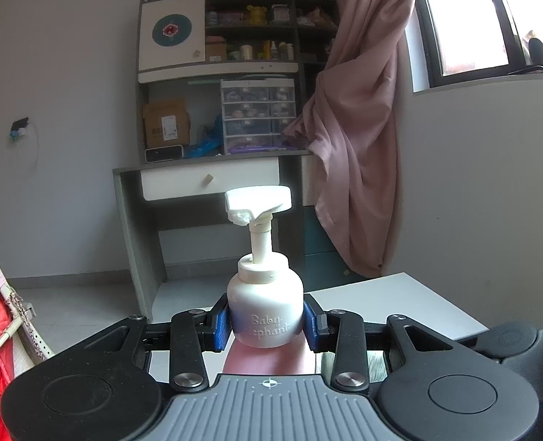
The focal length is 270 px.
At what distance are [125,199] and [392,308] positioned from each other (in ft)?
3.734

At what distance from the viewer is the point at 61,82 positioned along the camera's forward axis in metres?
1.407

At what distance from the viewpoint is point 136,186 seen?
4.313 feet

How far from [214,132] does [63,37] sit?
60.64 inches

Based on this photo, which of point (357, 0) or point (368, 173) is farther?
point (368, 173)

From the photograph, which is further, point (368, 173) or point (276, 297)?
point (368, 173)

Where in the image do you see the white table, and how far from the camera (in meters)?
(395, 303), 0.476 meters

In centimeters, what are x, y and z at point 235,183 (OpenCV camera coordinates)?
(-15.9, -16.3, 120.8)

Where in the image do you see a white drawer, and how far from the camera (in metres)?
(208,182), 1.181 metres

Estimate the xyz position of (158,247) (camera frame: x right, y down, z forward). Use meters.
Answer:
(-0.743, 0.173, 1.728)

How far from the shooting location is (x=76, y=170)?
5.153ft

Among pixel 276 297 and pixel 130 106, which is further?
pixel 130 106

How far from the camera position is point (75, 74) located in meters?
1.425

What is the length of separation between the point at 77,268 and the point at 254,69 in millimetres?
1838

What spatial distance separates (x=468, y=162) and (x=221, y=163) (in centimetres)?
99.3

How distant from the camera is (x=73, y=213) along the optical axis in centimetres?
161.5

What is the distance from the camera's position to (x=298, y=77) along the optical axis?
1.510m

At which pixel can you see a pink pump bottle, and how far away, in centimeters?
(265, 310), 10.5 centimeters

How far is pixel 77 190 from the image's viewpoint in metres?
1.596

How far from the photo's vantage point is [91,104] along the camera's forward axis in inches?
59.47

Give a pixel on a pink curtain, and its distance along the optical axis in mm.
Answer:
[358, 127], 1228 mm
